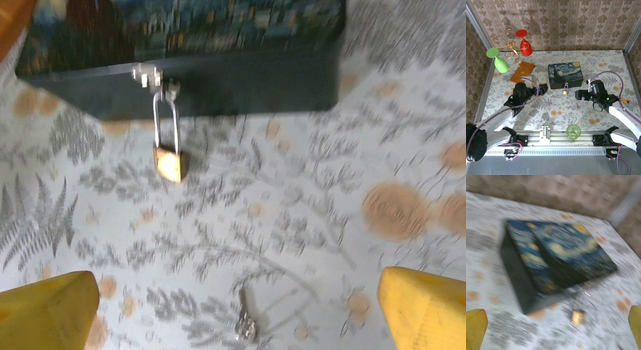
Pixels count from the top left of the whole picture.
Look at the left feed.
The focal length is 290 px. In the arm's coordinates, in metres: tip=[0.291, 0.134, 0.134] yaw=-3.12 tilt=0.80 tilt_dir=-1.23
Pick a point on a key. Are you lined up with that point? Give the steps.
Key: at (245, 324)
Spot straight below the gripper: (290, 273)
Error right in the image ≈ -0.034 m
Error up in the image ≈ -0.034 m
Image right, in the arm's axes = (cos(yaw), sin(yaw)) = (cos(-3.12), sin(-3.12)) = (-1.000, -0.022)
Image up, in the arm's axes = (-sin(yaw), cos(yaw)) = (0.022, -1.000)
Move = error right × image right + error up × image up = -0.034 × (-1.000, -0.022) + (-0.034) × (0.022, -1.000) = (0.033, 0.035) m
New position = tip + move = (0.291, 0.134) + (0.033, 0.035) = (0.324, 0.169) m
Distance to move = √(0.033² + 0.035²) = 0.048 m
Lined up (within 0.02 m)? 0.048 ≥ 0.02, so no
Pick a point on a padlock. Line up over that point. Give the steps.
Padlock: at (169, 162)
Spot straight below the gripper: (290, 273)
Error right in the image ≈ -0.087 m
Error up in the image ≈ 0.088 m
Image right, in the arm's axes = (cos(yaw), sin(yaw)) = (cos(-3.12), sin(-3.12)) = (-1.000, -0.022)
Image up, in the arm's axes = (-sin(yaw), cos(yaw)) = (0.022, -1.000)
Move = error right × image right + error up × image up = -0.087 × (-1.000, -0.022) + 0.088 × (0.022, -1.000) = (0.089, -0.086) m
New position = tip + move = (0.291, 0.134) + (0.089, -0.086) = (0.380, 0.048) m
Distance to move = √(0.089² + (-0.086)²) = 0.124 m
Lined up to begin with (within 0.02 m)? 0.124 ≥ 0.02, so no
